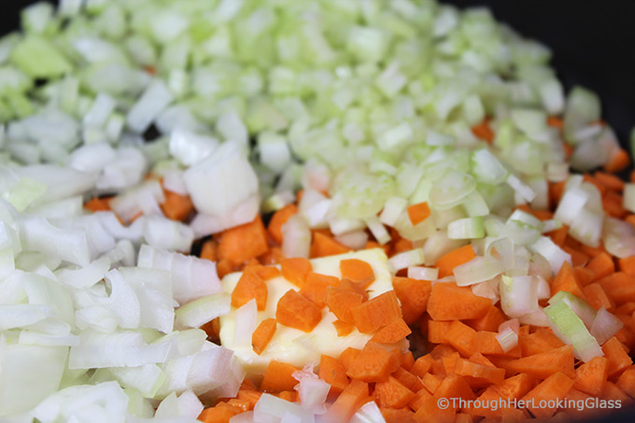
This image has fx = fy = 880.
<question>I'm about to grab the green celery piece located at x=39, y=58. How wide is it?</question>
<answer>1.1 cm.</answer>
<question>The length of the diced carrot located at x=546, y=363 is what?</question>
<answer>1.4 cm.</answer>
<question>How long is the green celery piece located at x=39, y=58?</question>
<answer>1.8 cm.</answer>
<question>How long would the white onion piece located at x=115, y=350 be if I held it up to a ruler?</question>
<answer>2.0 cm.</answer>
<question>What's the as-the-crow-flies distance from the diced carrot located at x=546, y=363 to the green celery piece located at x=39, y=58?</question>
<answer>16.3 cm.</answer>
